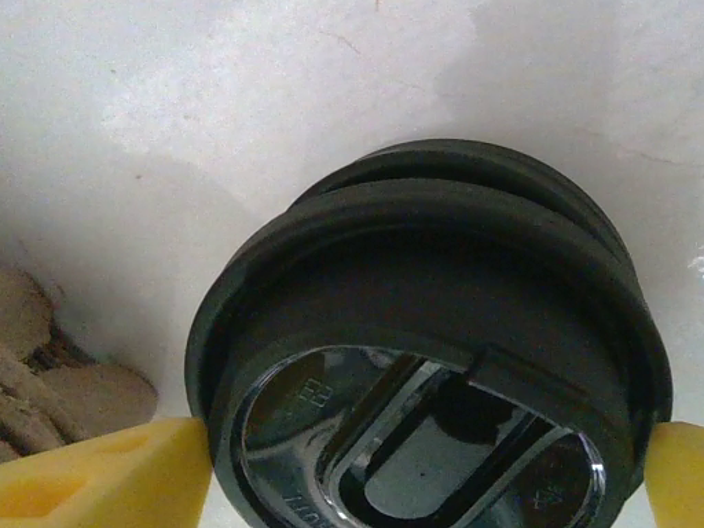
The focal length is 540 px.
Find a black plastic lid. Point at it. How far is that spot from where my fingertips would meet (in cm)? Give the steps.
Where the fingertips would meet: at (428, 446), depth ~ 9.4 cm
Black plastic lid: at (428, 377), depth ~ 7.7 cm
Ahead = object depth - fingertip depth = 7.7 - 9.4 = -1.7 cm
Right of the fingertips ~ 0.0 cm
Down from the fingertips ~ -1.6 cm
Straight-line distance = sqrt(ahead**2 + right**2 + down**2) = sqrt((-1.7)**2 + 0.0**2 + (-1.6)**2) = 2.3 cm
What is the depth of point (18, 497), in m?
0.070
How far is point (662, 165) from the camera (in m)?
0.111
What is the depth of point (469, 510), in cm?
9.2
